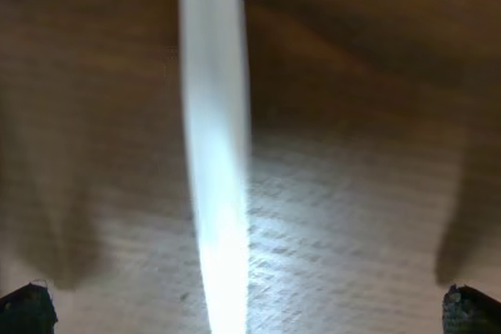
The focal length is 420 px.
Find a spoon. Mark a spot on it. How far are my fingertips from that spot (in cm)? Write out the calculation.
Where the fingertips would meet: pixel (239, 309), depth ≈ 9.5 cm
Spoon: pixel (212, 36), depth ≈ 7.4 cm
Ahead = object depth - fingertip depth = 7.4 - 9.5 = -2.1 cm
Right of the fingertips ≈ -0.4 cm
Down from the fingertips ≈ -5.6 cm
Distance = √(ahead² + right² + down²) = √((-2.1)² + (-0.4)² + (-5.6)²) = 6.0 cm
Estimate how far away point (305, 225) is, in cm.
9.5
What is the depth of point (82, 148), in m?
0.087
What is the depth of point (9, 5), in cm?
7.5
